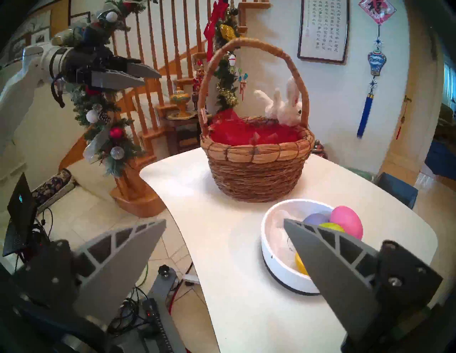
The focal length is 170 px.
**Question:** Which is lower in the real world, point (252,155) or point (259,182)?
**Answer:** Point (259,182)

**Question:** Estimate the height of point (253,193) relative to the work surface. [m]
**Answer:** Around 0.030m

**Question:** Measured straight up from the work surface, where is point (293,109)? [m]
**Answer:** Around 0.158m

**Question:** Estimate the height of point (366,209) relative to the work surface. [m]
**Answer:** Around 0.000m

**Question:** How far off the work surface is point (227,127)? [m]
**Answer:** Around 0.108m

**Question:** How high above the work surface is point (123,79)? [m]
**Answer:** Around 0.239m

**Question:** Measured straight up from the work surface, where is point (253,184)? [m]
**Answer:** Around 0.054m

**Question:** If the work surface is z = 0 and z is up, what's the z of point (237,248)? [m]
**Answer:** Around 0.000m

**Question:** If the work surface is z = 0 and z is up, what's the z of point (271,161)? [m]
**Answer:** Around 0.106m

